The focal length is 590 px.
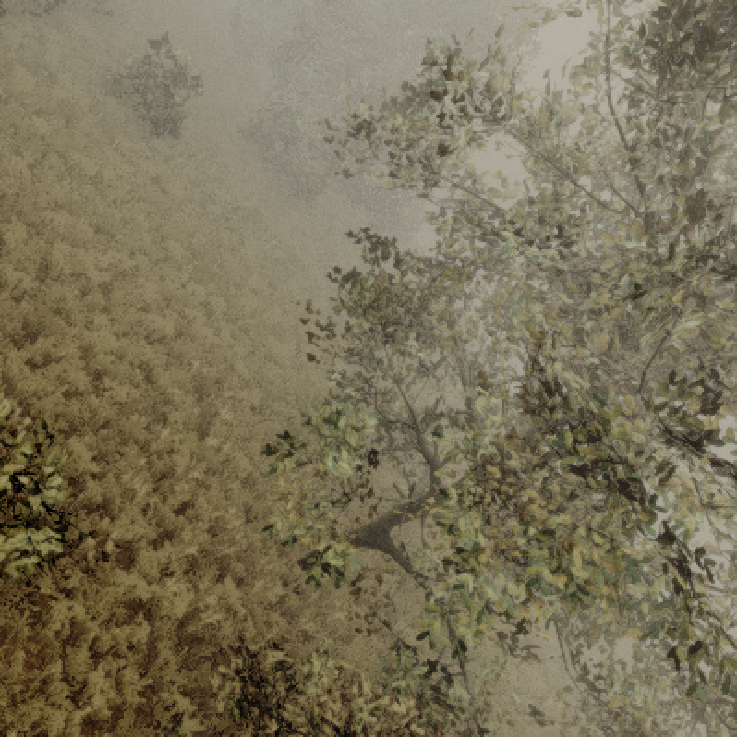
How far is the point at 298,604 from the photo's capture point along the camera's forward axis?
10804 mm

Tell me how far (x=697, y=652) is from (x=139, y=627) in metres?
6.44

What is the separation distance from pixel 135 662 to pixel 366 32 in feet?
94.6

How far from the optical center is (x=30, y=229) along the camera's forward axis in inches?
439

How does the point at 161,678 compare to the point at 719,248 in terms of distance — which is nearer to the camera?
the point at 719,248

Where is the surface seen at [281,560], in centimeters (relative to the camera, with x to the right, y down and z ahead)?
(-172, 365, 1126)

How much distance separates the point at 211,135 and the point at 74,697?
907 inches

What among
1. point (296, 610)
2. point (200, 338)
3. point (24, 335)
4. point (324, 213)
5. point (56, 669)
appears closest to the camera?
point (56, 669)

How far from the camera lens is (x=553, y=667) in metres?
18.1

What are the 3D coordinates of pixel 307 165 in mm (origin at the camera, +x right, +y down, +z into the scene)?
(-3000, -9603, 27417)

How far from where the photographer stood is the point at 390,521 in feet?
35.4

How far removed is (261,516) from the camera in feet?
37.2

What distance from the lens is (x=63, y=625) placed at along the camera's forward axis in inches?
278

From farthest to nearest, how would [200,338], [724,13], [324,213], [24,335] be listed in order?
[324,213] > [200,338] > [24,335] > [724,13]

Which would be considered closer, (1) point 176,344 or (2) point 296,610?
(2) point 296,610

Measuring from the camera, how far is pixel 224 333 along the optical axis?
14.3 metres

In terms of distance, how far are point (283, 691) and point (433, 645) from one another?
10.9ft

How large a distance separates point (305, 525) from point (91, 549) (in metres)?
2.79

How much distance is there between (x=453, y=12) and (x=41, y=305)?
2214 centimetres

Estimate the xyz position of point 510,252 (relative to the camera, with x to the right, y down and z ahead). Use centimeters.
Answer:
(153, -130, 676)

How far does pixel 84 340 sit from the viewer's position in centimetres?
1040

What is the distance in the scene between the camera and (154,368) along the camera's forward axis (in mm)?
11764

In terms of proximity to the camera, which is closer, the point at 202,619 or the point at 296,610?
the point at 202,619
